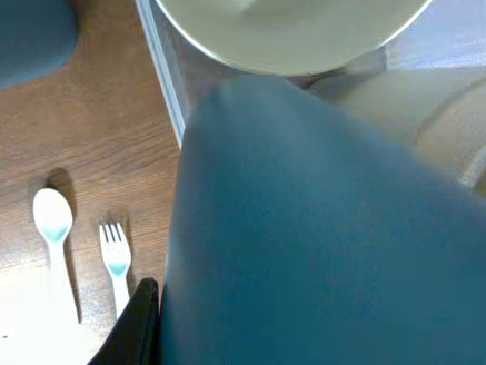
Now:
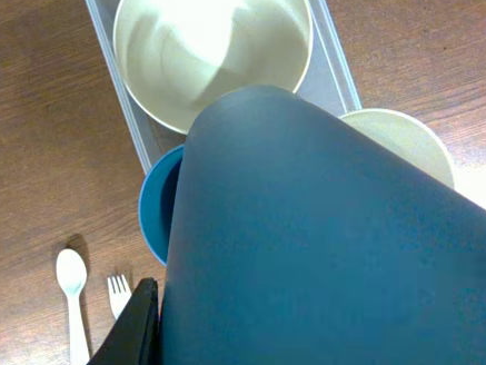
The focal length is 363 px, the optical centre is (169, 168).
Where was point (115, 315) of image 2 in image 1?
[107, 266]
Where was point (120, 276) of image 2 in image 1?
[115, 224]
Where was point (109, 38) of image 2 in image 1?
out of view
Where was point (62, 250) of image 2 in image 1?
[41, 189]
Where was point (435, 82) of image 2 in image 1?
out of view
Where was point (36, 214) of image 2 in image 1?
[5, 139]
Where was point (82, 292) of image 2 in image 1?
[67, 238]
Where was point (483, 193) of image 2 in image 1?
out of view
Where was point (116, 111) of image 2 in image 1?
[115, 1]
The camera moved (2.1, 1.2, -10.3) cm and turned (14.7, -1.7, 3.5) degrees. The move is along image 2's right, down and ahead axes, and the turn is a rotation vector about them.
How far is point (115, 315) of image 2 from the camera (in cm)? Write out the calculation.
Same point in image 1: (107, 266)
Lens distortion: small
Without the rotation = (107, 266) rotated by (-14.7, 1.7, -3.5) degrees = (121, 379)
Shift in y = 379 - 315 = 64 px
Pixels from centre = 379 - 168 = 211 px
Depth = (focal length × move down - pixels from centre × move ahead) / shift = (363 × 1.2 - 211 × (-10.3)) / 64 = (435.6 - (-2173.3)) / 64 = 2608.9 / 64 = 40.8 cm
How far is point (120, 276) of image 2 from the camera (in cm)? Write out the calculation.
Same point in image 1: (115, 224)
Lens distortion: small
Without the rotation = (115, 224) rotated by (-14.7, 1.7, -3.5) degrees = (129, 328)
Shift in y = 328 - 276 = 52 px
Pixels from centre = 328 - 168 = 160 px
Depth = (focal length × move down - pixels from centre × move ahead) / shift = (363 × 1.2 - 160 × (-10.3)) / 52 = (435.6 - (-1648)) / 52 = 2083.6 / 52 = 40.1 cm
